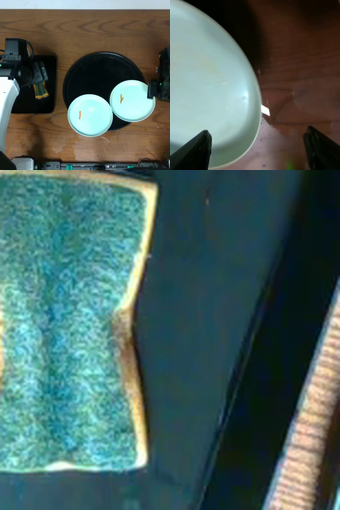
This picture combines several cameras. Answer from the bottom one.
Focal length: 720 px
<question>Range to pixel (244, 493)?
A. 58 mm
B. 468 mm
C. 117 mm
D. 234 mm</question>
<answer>D</answer>
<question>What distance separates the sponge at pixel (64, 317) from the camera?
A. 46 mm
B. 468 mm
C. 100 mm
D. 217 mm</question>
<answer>D</answer>
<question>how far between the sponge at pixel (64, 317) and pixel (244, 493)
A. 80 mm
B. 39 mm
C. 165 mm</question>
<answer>A</answer>
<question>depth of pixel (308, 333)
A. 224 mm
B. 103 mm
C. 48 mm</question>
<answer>A</answer>
